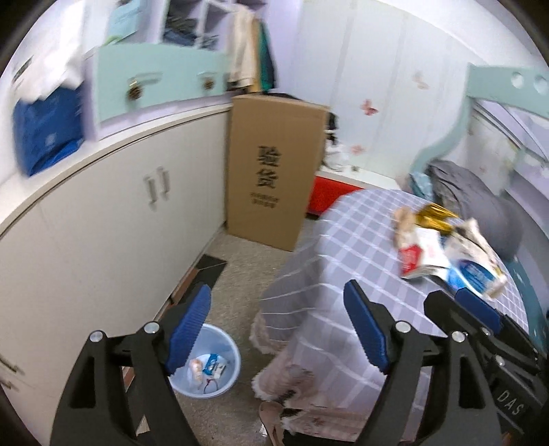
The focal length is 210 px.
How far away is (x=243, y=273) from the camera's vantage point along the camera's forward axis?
109.4 centimetres

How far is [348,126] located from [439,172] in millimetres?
766

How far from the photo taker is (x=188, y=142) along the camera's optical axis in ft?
2.267

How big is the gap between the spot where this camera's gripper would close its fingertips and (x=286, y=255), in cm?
112.5

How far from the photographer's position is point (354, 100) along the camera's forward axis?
4.086 feet

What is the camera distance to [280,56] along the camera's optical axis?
43.68 inches

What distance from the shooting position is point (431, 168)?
4.040ft

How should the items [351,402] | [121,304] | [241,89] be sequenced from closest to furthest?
1. [351,402]
2. [121,304]
3. [241,89]

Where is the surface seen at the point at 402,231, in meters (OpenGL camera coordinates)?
(0.211, -0.003, -0.308)

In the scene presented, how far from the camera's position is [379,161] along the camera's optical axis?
4.811 ft

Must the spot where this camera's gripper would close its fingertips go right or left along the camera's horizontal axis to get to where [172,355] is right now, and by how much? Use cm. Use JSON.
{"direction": "left", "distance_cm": 3.8}

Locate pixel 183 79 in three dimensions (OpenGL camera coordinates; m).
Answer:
(-0.359, 0.583, -0.606)

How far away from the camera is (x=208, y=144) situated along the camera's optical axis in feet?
2.730

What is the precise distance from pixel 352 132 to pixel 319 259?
1.457 m

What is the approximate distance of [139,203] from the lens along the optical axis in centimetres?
54.1

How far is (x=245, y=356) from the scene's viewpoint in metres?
0.753

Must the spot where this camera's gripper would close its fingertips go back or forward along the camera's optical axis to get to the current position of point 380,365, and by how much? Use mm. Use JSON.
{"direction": "back", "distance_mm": 72}

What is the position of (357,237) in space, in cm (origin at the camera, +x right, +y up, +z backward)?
(12.5, -1.3, -30.9)

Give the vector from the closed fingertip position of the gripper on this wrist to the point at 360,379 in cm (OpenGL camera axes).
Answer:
(8.1, -10.8, -2.1)

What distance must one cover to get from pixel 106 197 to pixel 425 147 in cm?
190.8

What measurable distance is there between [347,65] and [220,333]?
171.0 cm

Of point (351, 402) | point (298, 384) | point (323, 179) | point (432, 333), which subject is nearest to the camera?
point (351, 402)

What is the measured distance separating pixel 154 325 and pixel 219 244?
120.5 cm

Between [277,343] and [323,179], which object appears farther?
[323,179]

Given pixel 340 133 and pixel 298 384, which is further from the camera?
pixel 340 133

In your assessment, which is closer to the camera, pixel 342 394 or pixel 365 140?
pixel 342 394

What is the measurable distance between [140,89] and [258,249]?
3.369ft
